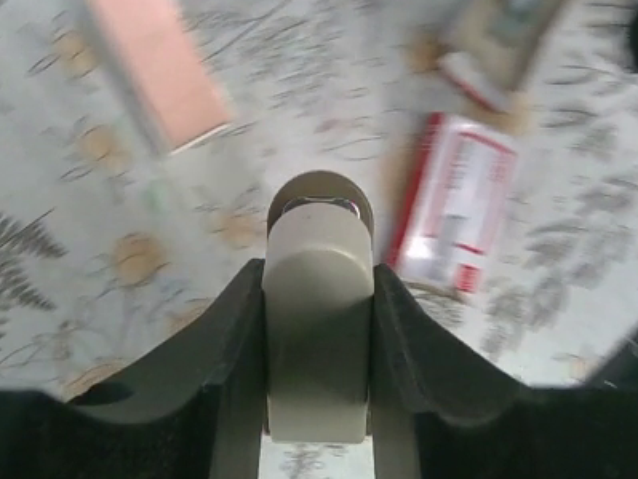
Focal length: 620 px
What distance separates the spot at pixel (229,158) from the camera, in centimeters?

About 23.3cm

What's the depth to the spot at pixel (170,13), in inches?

About 7.3in

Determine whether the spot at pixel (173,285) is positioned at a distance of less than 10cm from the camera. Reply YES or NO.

NO

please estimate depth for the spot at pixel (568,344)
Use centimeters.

About 26.4cm

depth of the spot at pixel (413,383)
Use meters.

About 0.078m

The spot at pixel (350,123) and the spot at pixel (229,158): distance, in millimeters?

About 49mm

